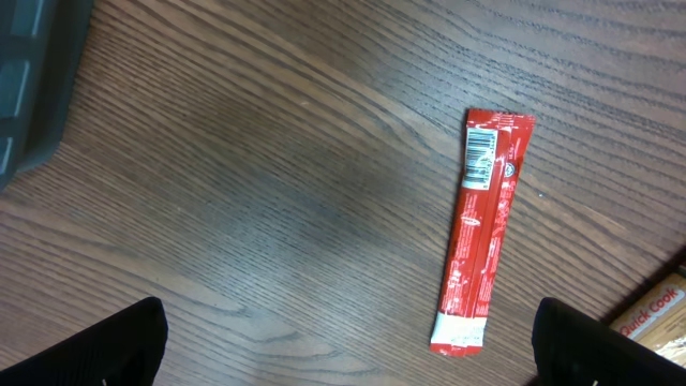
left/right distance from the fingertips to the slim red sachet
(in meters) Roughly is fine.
0.08 m right
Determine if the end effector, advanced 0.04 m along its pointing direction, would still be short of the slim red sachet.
yes
